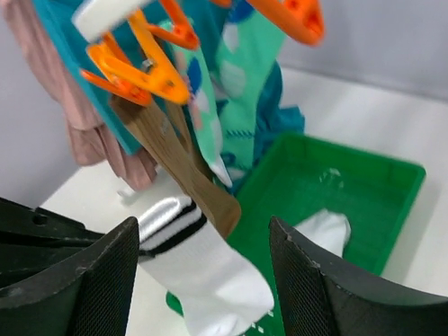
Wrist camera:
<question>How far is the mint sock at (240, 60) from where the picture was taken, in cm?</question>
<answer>49.7</answer>
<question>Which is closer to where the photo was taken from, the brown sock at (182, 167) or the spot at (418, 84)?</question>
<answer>brown sock at (182, 167)</answer>
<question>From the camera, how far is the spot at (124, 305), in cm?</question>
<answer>11.8</answer>
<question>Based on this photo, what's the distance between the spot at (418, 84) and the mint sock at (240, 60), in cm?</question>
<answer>42.8</answer>
